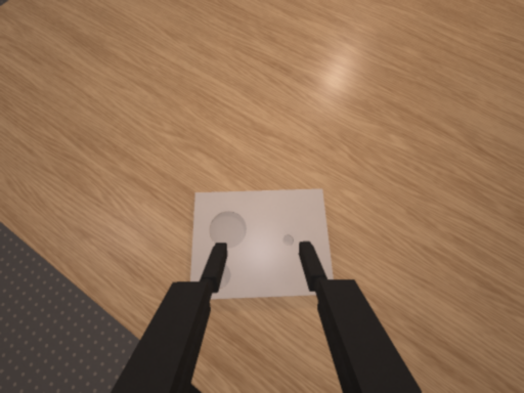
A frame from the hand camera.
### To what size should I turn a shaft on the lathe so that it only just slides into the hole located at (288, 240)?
13 mm

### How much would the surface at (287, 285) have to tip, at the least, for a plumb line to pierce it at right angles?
0 deg

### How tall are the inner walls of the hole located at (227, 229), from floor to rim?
4 mm

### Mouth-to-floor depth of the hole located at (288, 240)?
5 mm

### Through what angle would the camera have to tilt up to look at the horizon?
74 deg

